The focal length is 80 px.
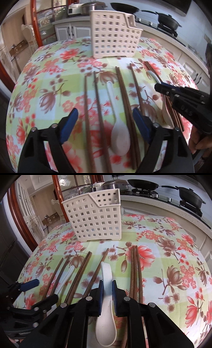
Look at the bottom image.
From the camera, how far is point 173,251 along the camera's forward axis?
0.588 feet

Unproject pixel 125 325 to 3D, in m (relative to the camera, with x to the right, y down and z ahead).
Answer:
(0.031, 0.101, 0.103)

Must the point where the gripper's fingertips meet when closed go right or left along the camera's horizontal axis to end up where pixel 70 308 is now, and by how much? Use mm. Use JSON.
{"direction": "left", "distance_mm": 36}

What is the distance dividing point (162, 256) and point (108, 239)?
0.547 ft

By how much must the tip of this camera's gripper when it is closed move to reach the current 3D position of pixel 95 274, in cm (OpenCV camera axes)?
(-2.5, -1.2, 4.2)

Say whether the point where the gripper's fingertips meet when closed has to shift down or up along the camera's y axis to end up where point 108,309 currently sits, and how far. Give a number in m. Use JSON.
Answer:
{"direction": "down", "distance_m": 0.033}

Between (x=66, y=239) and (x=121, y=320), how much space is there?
0.328m

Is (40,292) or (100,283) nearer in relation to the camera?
(100,283)

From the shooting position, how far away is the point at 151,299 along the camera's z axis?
122mm

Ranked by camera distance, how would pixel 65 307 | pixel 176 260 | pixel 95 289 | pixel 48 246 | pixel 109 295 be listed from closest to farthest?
pixel 65 307 → pixel 95 289 → pixel 109 295 → pixel 176 260 → pixel 48 246

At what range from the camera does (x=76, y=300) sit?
142 millimetres

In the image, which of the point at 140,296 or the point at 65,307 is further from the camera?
the point at 140,296

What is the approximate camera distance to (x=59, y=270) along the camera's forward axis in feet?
0.650

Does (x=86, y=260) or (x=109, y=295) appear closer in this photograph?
(x=109, y=295)

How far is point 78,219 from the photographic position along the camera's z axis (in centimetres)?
19.2

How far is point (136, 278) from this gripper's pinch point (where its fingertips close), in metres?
0.061

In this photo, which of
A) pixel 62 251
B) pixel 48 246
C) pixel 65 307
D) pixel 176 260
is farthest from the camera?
pixel 48 246

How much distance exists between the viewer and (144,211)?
0.450 meters

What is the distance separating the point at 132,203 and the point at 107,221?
47.3 centimetres

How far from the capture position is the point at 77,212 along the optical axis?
176mm

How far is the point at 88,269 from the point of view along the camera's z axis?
18.6 centimetres

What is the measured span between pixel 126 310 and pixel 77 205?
0.227 meters

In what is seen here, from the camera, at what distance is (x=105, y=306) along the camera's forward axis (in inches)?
4.32

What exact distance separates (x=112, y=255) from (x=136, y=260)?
59 millimetres

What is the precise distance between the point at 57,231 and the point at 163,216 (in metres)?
0.613

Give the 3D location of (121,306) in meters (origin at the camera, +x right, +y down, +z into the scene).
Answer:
(0.014, 0.042, 0.070)

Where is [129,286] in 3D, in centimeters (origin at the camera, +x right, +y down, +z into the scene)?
(4.3, 4.5, 14.6)
